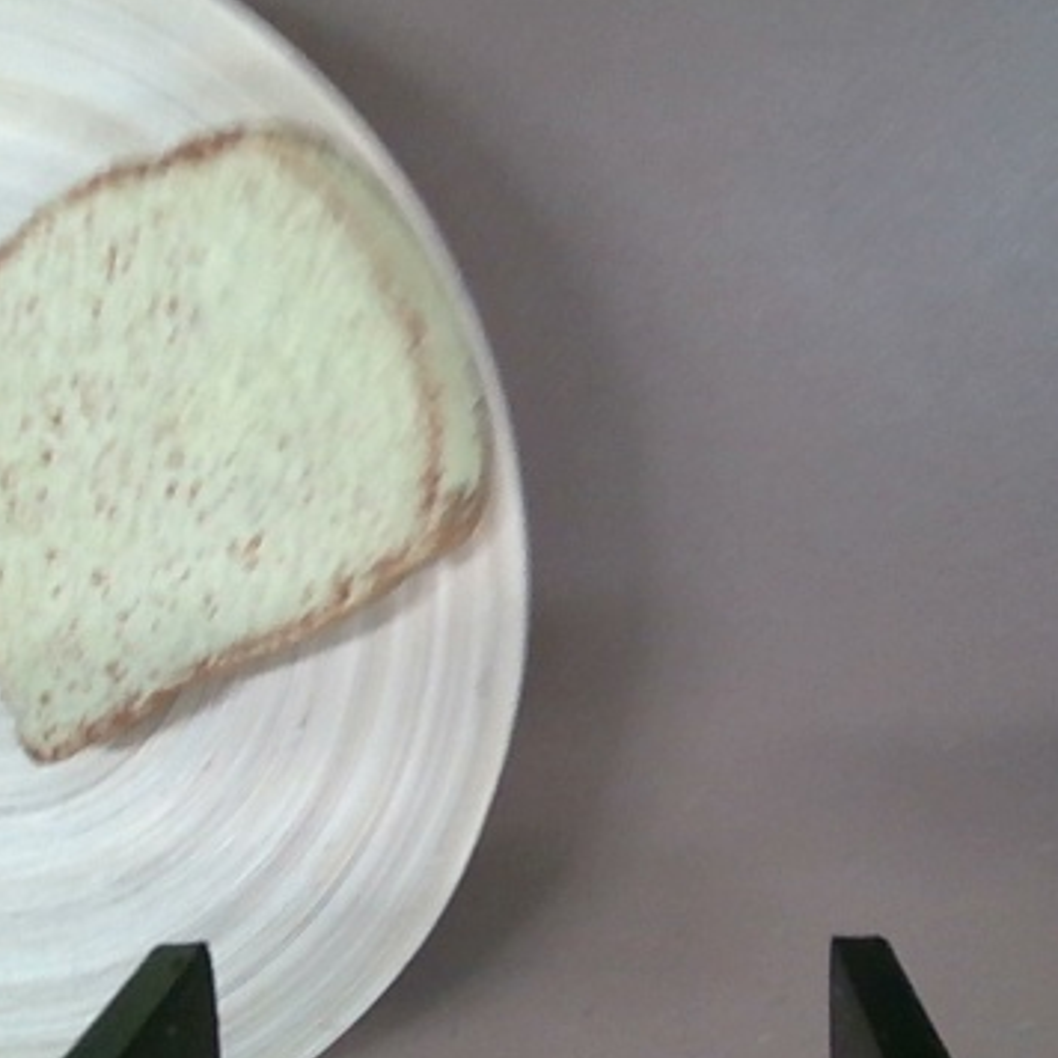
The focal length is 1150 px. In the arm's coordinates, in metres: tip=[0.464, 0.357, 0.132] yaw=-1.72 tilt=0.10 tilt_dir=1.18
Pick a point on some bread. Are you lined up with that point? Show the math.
Bread: pixel (185, 426)
Spot straight below the gripper: (604, 733)
Gap right in the picture ≈ -0.089 m
Gap up in the picture ≈ 0.081 m
Picture right, in the arm's axes = (cos(yaw), sin(yaw)) = (cos(-1.72), sin(-1.72)) = (-0.149, -0.989)
Picture up, in the arm's axes = (-sin(yaw), cos(yaw)) = (0.989, -0.149)
Move = gap right * picture right + gap up * picture up = -0.089 * (-0.149, -0.989) + 0.081 * (0.989, -0.149) = (0.093, 0.076) m
Goal = tip + move = (0.464, 0.357) + (0.093, 0.076) = (0.557, 0.433) m
Distance to move = sqrt(0.093^2 + 0.076^2) = 0.120 m
Lined up (within 0.02 m)? 0.120 >= 0.02, so no
